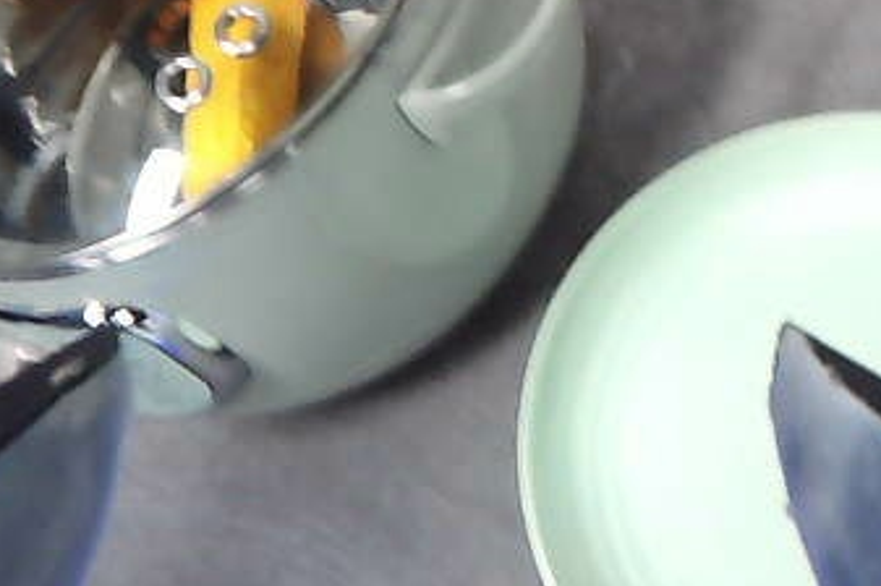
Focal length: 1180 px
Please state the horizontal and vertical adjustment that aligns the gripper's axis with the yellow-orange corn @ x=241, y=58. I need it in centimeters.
Left 7.5 cm, down 5.8 cm.

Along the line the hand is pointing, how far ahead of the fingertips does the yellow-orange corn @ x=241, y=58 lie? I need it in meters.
0.289 m.

